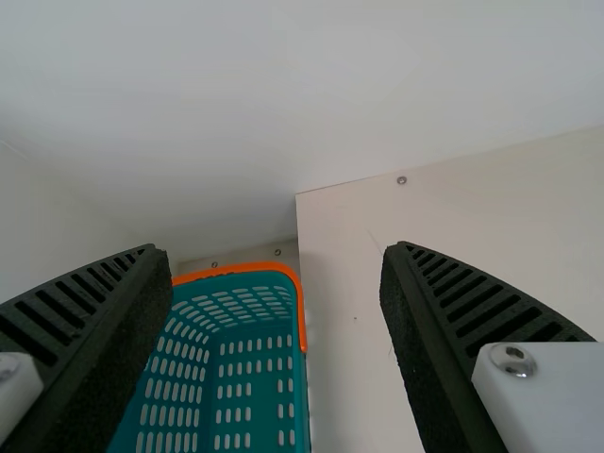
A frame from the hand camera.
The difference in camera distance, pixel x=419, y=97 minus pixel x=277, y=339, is -19 centimetres.
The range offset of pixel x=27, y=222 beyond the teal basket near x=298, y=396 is 8 centimetres.
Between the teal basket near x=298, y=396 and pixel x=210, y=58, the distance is 40 centimetres.
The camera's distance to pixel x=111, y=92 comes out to 45 centimetres.
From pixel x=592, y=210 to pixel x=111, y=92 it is 63 centimetres.
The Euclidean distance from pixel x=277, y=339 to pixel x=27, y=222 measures 43 centimetres.
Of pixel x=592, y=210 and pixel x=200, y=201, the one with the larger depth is pixel x=200, y=201.
